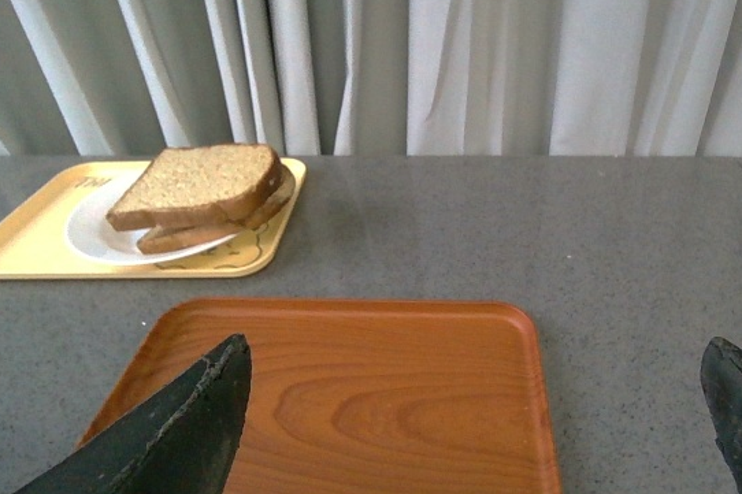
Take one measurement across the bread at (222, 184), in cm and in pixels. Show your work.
Physical size ≈ 14.3 cm
Opposite edges: (126, 191), (280, 181)
Size in pixels = √((280 − 126)² + (191 − 181)²) = 154 px
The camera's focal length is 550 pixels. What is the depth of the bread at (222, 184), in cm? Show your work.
Distance = focal length × physical size ÷ size in pixels = 550 × 14.3 ÷ 154 = 51.1 cm
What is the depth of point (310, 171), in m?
0.674
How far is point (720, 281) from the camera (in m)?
0.493
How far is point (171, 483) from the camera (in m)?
0.074
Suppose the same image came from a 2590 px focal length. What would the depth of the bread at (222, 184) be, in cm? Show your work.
Distance = focal length × physical size ÷ size in pixels = 2590 × 14.3 ÷ 154 = 240.5 cm
